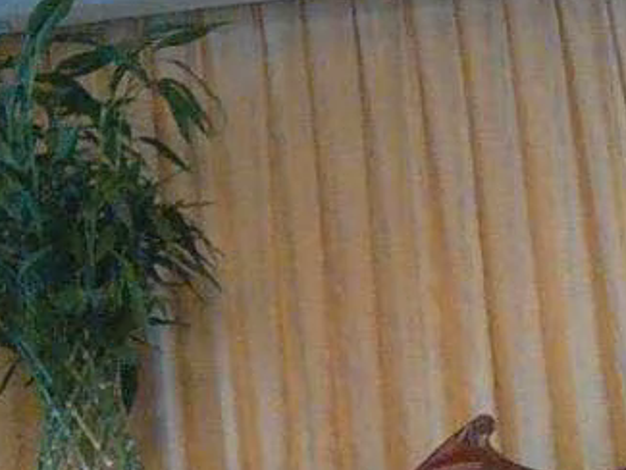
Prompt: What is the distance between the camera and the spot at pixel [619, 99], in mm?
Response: 2512 mm.

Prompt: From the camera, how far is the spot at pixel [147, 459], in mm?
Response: 2592 mm.

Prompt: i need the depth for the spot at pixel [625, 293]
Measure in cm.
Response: 239.8 cm.

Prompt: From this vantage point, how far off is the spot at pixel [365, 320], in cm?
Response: 256.4 cm.

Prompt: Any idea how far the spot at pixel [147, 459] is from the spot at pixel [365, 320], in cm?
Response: 87.0 cm.

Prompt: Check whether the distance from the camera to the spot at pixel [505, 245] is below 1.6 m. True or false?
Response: False.

